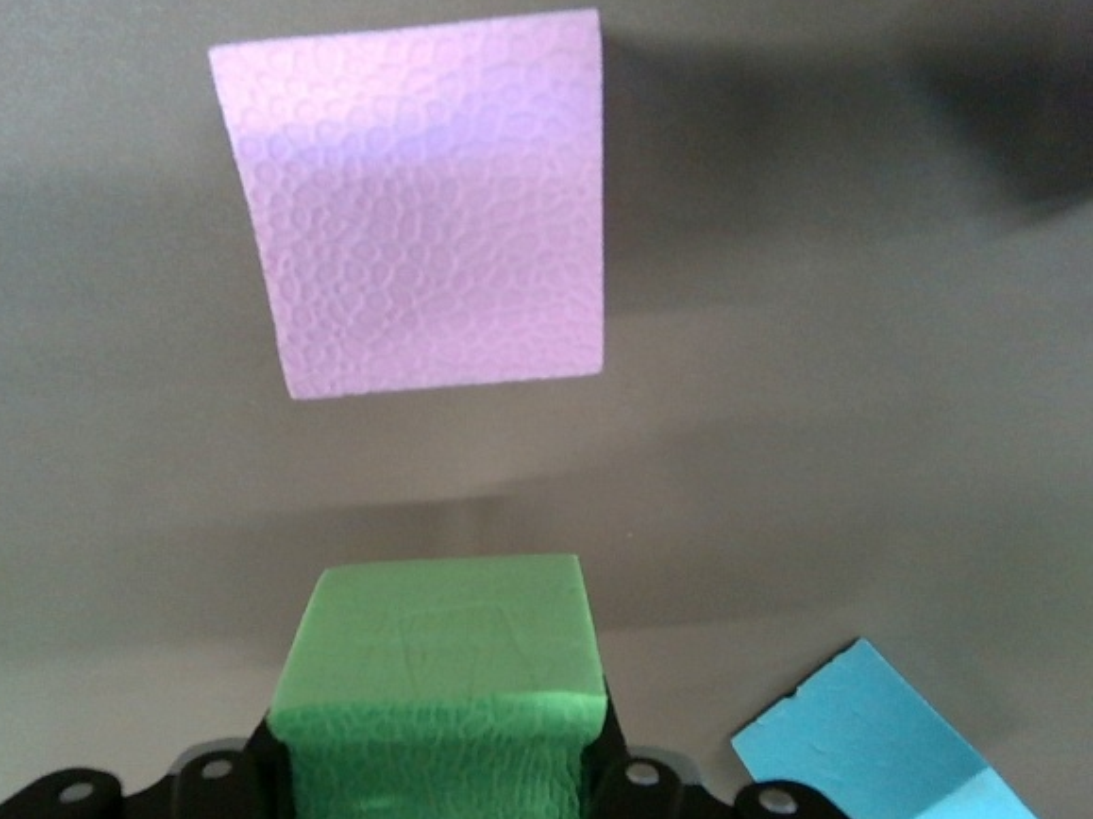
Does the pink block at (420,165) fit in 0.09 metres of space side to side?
Yes
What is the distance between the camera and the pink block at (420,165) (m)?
0.113
